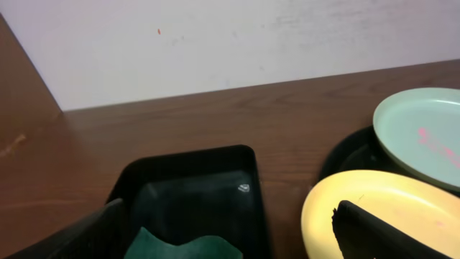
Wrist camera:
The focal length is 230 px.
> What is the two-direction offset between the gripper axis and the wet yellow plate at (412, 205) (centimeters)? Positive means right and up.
[+19.2, -10.6]
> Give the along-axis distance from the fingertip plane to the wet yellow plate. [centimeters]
11.4
